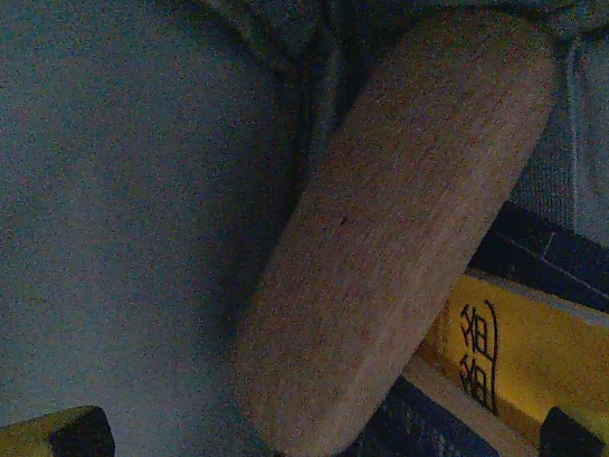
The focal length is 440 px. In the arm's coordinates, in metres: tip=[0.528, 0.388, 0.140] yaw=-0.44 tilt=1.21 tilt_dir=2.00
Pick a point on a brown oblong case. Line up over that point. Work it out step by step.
Brown oblong case: at (398, 225)
Spot straight below the gripper: (520, 411)
Error right in the picture ~ 0.007 m (measured parallel to the ground, though from here the point appears left of the landing spot)
Error up in the picture ~ 0.045 m
Picture right, in the arm's axes = (cos(yaw), sin(yaw)) = (cos(-0.44), sin(-0.44)) = (0.905, -0.426)
Picture up, in the arm's axes = (-sin(yaw), cos(yaw)) = (0.426, 0.905)
Move = error right * picture right + error up * picture up = 0.007 * (0.905, -0.426) + 0.045 * (0.426, 0.905) = (0.026, 0.038) m
New position = tip + move = (0.528, 0.388) + (0.026, 0.038) = (0.554, 0.426) m
Length of the move = sqrt(0.026**2 + 0.038**2) = 0.046 m
Lined up before the move (within 0.02 m)? 0.046 >= 0.02, so no
